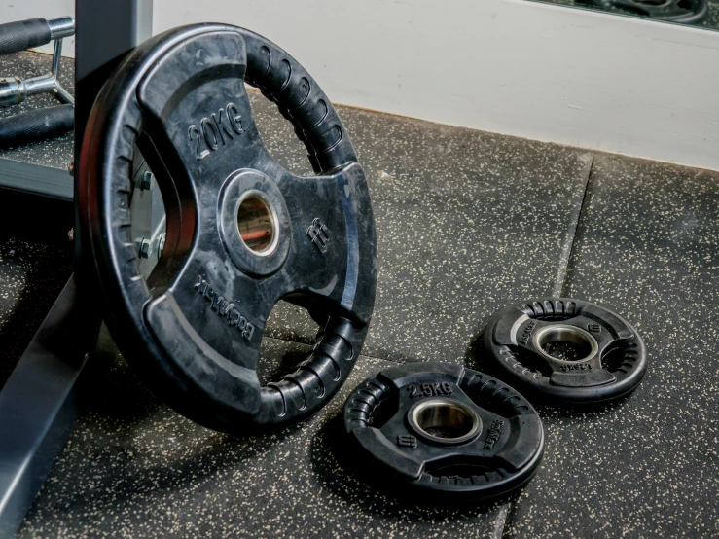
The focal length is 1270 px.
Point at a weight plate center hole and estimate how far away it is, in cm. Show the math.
Pixel: (445, 421)
Opposite edges: (410, 415), (481, 427)
Size in pixels = √((481 − 410)² + (427 − 415)²) = 72 px
Actual size ≈ 6.2 cm
Distance = focal length × actual size ÷ size in pixels = 1270 × 6.2 ÷ 72 = 109.4 cm
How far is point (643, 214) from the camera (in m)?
1.439
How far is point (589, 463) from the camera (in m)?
1.095
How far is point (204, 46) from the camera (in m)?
0.969
